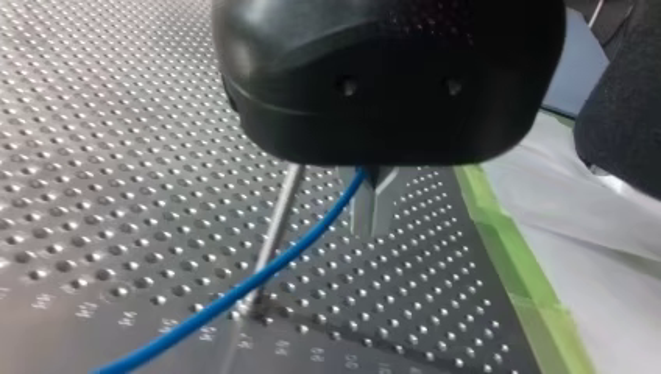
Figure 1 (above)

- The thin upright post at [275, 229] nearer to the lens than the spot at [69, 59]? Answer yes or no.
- yes
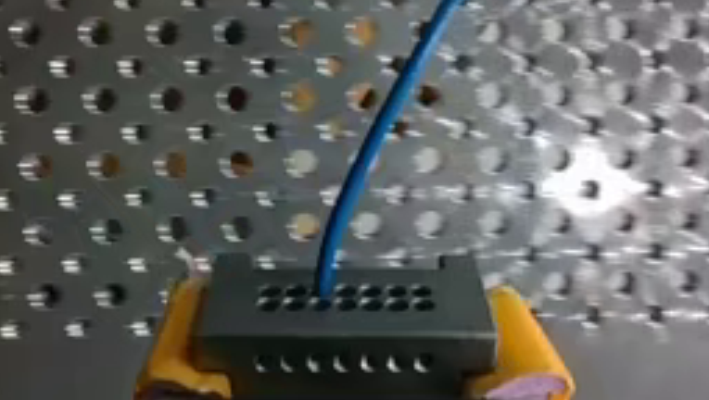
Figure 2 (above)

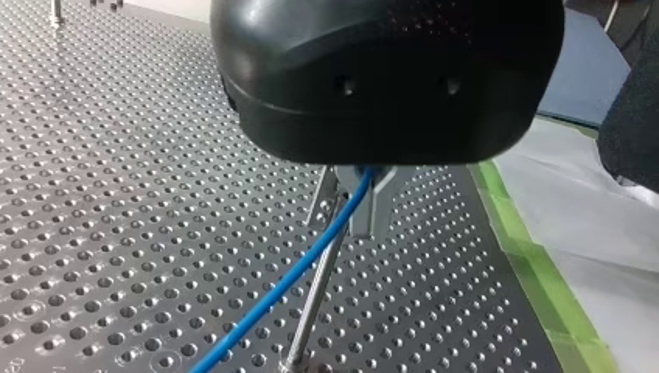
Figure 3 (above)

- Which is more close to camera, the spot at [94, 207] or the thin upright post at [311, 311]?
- Going with the thin upright post at [311, 311].
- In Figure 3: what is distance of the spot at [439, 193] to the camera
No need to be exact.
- Its depth is about 51 centimetres.
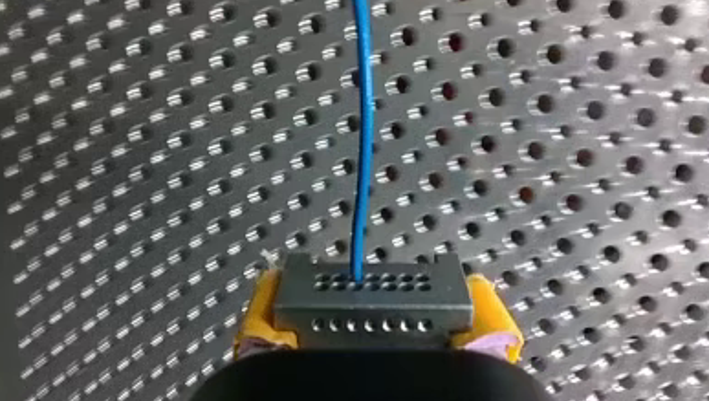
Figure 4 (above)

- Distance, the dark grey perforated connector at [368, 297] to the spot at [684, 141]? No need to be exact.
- Roughly 17 centimetres in a straight line.
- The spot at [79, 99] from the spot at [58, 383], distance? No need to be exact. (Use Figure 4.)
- Somewhere around 17 centimetres.
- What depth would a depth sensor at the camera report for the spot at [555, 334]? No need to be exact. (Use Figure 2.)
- Approximately 27 centimetres.
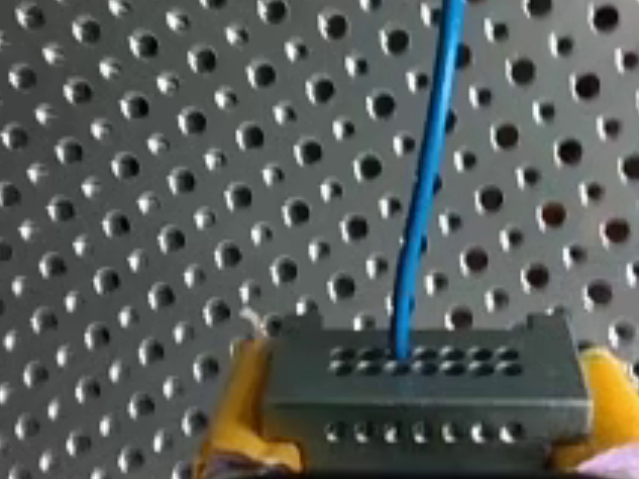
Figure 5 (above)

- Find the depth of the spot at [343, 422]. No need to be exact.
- I'd say 12 centimetres.
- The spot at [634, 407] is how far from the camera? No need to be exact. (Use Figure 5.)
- 12 centimetres.
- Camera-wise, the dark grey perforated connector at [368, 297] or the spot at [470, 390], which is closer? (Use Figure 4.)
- That's the spot at [470, 390].
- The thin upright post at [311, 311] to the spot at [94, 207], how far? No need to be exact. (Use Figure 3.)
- Around 20 centimetres.
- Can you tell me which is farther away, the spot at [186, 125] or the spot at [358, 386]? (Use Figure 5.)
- That's the spot at [186, 125].
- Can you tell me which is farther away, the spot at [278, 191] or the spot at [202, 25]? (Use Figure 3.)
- The spot at [202, 25] is further.
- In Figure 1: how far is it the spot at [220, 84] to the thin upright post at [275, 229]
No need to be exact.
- ~30 centimetres
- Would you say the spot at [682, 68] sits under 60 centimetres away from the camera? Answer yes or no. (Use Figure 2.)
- yes
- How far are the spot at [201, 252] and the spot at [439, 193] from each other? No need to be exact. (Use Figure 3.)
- I get 27 centimetres.
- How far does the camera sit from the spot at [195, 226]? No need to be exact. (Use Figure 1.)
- Roughly 31 centimetres from the viewpoint.
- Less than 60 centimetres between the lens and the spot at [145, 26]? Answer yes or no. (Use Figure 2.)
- yes
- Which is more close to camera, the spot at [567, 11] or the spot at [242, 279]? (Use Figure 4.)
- That would be the spot at [567, 11].
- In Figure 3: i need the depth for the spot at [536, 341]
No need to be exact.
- Somewhere near 35 centimetres.
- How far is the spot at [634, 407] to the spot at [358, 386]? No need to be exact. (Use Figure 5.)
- Around 4 centimetres.
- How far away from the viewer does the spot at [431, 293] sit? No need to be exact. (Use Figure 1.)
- Approximately 34 centimetres.
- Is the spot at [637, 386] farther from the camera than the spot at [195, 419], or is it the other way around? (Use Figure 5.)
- Probably the spot at [195, 419].
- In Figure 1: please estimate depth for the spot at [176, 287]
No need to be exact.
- That's 27 centimetres.
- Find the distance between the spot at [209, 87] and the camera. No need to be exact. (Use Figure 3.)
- 57 centimetres from the camera.
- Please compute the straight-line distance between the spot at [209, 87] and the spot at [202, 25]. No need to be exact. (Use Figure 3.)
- Best guess: 25 centimetres.
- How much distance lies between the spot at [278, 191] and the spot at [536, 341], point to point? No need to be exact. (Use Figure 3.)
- My estimate is 24 centimetres.
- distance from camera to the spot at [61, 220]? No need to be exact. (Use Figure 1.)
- Looks like 28 centimetres.
